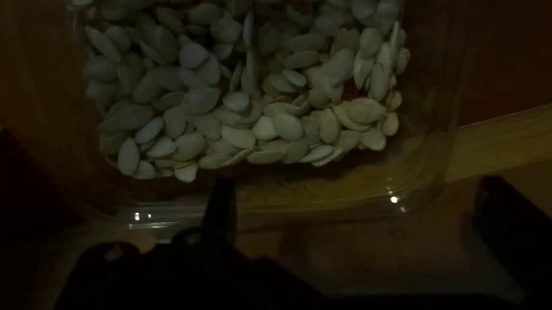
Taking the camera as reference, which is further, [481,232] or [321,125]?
[321,125]

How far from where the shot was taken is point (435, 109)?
0.26m

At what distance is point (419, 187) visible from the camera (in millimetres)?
256

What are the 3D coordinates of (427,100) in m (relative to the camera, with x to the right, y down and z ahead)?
(0.086, -0.031, 0.253)

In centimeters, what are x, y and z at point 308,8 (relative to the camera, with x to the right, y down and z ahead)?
(1.5, -6.9, 20.5)

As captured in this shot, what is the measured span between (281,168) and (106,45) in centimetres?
11.5

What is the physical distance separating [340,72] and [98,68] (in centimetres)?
11.4

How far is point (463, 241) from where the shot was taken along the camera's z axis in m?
0.22

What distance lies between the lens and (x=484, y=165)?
0.25 metres

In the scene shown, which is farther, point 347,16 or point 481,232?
point 347,16

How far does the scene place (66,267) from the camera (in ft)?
0.93

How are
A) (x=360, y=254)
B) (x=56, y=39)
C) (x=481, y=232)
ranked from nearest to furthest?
1. (x=481, y=232)
2. (x=56, y=39)
3. (x=360, y=254)

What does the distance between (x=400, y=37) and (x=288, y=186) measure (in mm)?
106

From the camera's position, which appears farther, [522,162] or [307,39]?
[522,162]

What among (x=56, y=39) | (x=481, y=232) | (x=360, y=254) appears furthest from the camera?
(x=360, y=254)

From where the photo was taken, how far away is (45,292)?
27.3cm

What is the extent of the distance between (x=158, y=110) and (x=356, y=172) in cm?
11.9

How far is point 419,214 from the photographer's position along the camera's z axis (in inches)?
9.50

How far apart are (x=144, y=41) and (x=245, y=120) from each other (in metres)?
0.06

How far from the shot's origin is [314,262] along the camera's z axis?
0.775ft

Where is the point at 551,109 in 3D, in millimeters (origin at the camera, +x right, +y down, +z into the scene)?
(167, -28, 271)

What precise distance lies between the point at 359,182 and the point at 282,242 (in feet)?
0.19

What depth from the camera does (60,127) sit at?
26.2 cm
